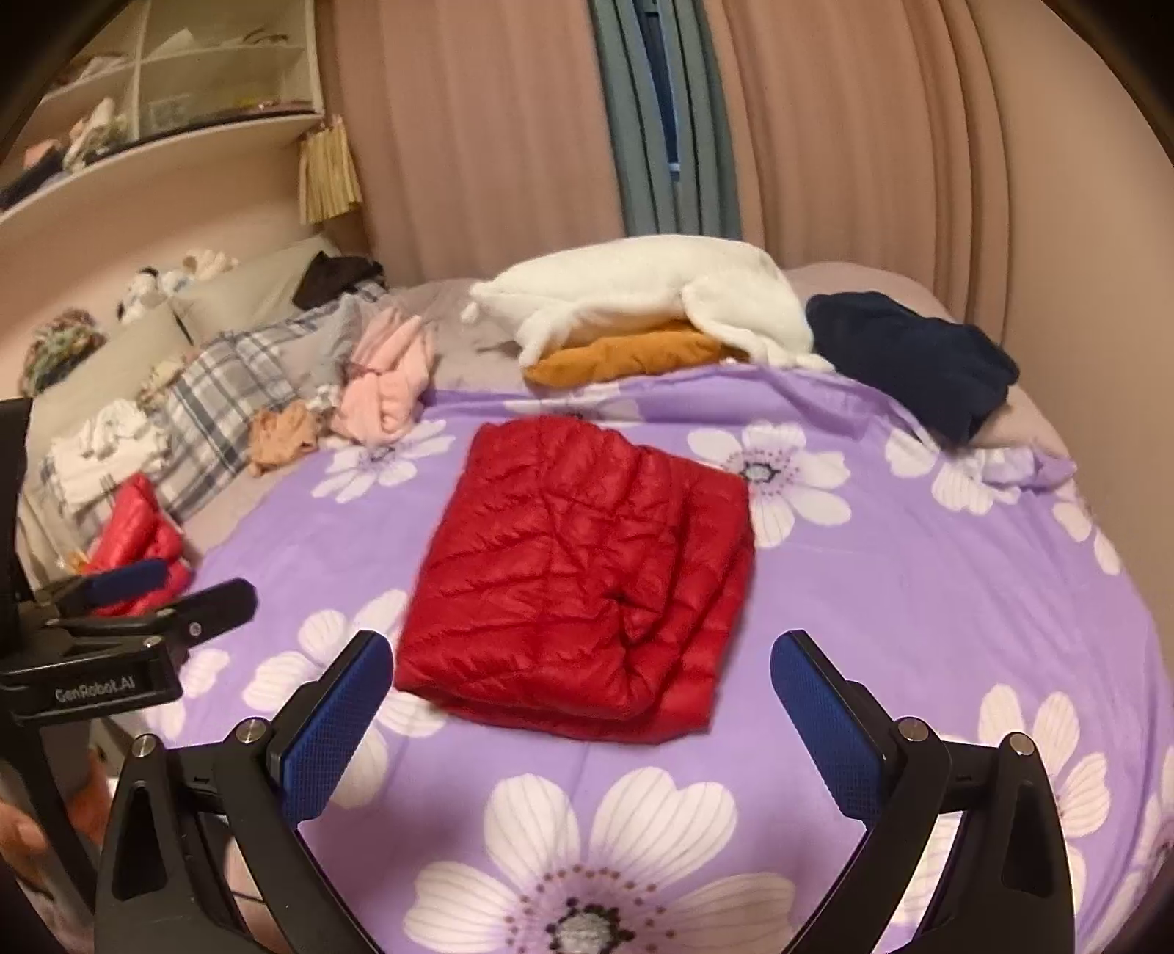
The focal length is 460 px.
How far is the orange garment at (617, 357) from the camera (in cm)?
64.8
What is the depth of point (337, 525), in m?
0.55
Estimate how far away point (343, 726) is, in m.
0.08
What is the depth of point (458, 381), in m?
0.76
